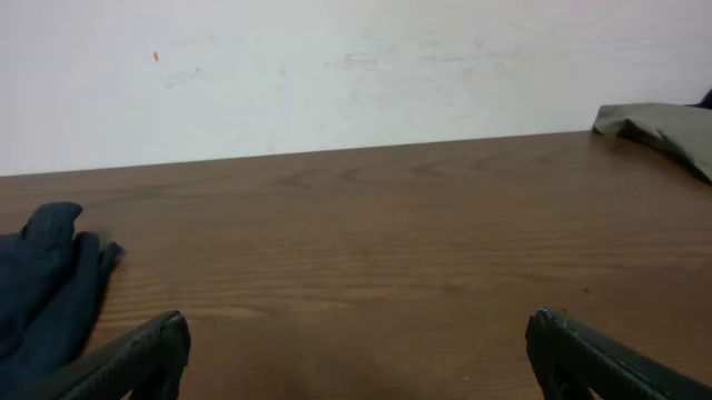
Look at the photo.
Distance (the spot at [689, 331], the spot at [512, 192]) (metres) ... 0.233
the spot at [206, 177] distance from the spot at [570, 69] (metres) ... 0.613
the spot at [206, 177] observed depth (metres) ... 0.547
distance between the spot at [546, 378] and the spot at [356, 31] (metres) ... 0.522
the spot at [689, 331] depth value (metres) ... 0.288
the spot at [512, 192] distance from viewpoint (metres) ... 0.481
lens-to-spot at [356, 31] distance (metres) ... 0.519
